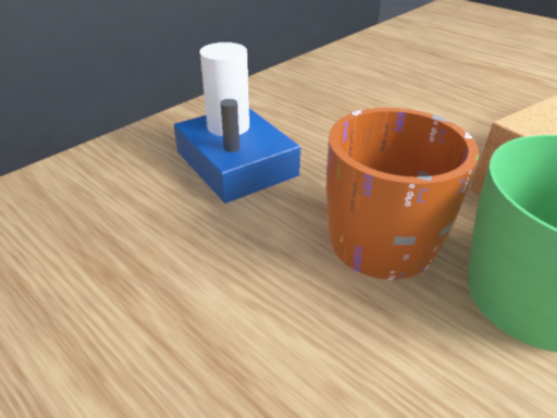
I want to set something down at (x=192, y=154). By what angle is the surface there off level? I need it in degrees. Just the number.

90

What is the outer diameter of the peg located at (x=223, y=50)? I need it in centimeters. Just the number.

3.1

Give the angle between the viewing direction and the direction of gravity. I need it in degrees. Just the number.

51

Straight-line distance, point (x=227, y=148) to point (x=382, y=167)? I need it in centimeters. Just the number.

10.4

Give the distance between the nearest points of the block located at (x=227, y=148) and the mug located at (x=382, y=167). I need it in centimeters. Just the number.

4.9

